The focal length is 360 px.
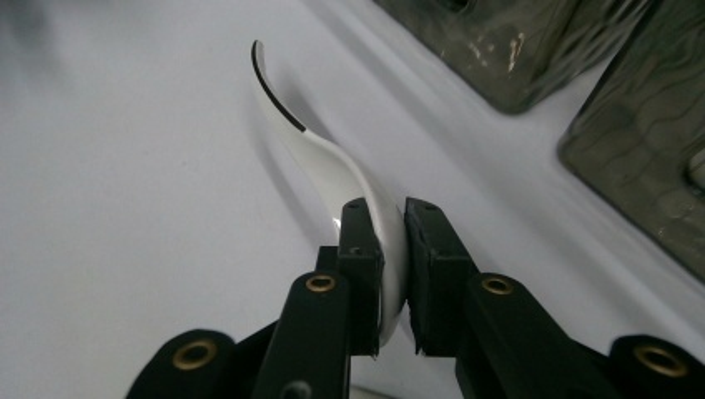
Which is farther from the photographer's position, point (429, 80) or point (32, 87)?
point (32, 87)

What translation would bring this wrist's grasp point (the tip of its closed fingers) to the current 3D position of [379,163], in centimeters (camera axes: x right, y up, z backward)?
(0.3, 2.2, -4.3)

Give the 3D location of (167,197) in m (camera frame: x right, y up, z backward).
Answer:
(-0.083, 0.001, -0.161)

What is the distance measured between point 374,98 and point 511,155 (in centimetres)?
6.6

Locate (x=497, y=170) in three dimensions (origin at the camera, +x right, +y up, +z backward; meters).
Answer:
(0.059, 0.012, -0.147)

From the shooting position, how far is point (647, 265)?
0.412 ft

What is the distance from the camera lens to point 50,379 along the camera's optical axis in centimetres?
13.3

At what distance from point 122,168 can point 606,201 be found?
0.210m

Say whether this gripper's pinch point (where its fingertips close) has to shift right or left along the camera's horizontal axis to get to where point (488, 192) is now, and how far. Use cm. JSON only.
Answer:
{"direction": "right", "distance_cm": 4.5}

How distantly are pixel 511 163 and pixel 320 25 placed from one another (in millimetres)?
126

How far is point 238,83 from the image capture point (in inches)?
7.32

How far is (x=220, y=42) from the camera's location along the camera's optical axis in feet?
0.661

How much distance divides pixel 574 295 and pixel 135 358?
0.523 feet

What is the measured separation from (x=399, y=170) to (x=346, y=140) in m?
0.028

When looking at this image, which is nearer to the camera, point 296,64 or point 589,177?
point 589,177

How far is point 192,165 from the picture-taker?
0.167 metres

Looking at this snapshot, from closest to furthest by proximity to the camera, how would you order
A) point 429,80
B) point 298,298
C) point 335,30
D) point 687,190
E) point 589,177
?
point 298,298, point 687,190, point 589,177, point 429,80, point 335,30

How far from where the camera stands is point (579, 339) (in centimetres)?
11.8

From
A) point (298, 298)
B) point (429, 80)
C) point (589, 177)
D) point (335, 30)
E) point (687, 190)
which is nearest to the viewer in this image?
point (298, 298)

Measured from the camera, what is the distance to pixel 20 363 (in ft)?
0.450

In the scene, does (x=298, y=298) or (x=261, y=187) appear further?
(x=261, y=187)

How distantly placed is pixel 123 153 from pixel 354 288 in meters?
0.157

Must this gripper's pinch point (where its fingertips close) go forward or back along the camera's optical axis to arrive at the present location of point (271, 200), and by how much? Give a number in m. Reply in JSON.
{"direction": "forward", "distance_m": 0.042}

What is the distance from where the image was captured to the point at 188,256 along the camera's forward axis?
14.7cm

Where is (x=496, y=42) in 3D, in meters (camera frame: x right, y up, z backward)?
(0.055, 0.060, -0.137)

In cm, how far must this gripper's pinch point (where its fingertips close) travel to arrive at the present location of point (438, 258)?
4.1

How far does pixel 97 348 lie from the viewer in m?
0.136
